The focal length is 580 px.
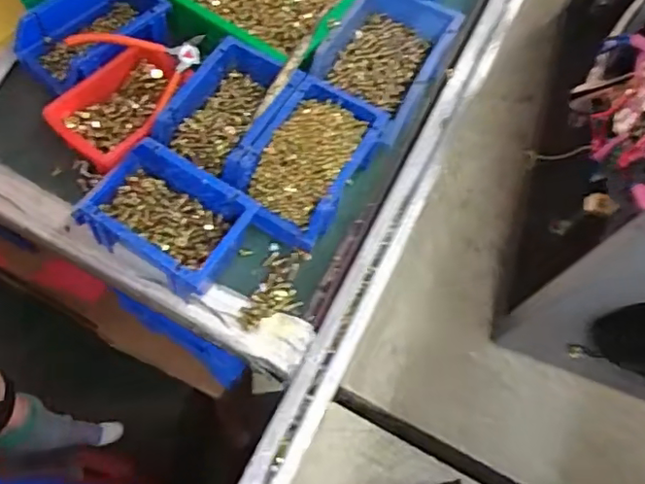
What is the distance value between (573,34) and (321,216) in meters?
0.460

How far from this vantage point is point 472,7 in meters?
0.784

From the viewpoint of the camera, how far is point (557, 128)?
0.709 m

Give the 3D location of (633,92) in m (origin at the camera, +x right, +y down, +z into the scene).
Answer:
(0.297, -0.143, 0.559)

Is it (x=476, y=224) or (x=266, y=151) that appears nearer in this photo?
(x=266, y=151)

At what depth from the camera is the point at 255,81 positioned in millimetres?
650

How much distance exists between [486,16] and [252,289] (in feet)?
1.673

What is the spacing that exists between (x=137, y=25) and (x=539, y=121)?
0.493 m

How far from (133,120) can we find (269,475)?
1.310 feet

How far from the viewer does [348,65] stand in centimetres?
66.9

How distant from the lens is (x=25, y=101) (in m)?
0.649

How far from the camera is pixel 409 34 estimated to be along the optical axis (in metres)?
0.694

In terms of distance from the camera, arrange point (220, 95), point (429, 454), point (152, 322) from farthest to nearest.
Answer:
point (152, 322) → point (220, 95) → point (429, 454)

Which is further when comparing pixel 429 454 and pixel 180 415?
pixel 180 415

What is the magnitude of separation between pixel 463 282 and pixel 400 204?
112 mm

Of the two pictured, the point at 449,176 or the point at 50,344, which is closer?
the point at 449,176

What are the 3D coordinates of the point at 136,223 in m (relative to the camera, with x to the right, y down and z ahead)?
(-0.186, -0.019, 0.570)

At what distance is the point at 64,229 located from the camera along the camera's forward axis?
587 millimetres

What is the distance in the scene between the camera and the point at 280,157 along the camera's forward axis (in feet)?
1.875

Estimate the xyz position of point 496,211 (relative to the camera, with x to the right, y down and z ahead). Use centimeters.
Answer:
(20.3, -3.7, 68.4)

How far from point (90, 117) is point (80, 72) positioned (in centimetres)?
5.0

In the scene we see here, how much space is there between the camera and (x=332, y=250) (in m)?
0.603

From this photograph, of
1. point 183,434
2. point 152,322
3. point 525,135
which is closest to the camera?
point 525,135
